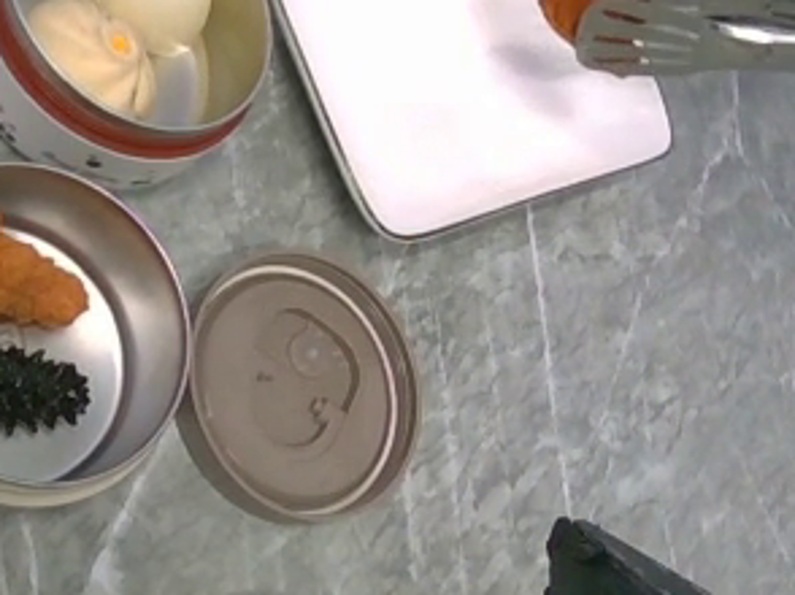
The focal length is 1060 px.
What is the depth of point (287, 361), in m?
0.456
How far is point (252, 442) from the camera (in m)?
0.435
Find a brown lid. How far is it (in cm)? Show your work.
Pixel: (301, 363)
Opposite edges: (297, 521), (312, 259)
Size in the image = sqrt((312 - 297)^2 + (521 - 259)^2) = 262 px
Physical size ≈ 11.6 cm
Distance = focal length * physical size / size in the image = 1060 * 11.6 / 262 = 46.9 cm
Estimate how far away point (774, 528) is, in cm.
63.3
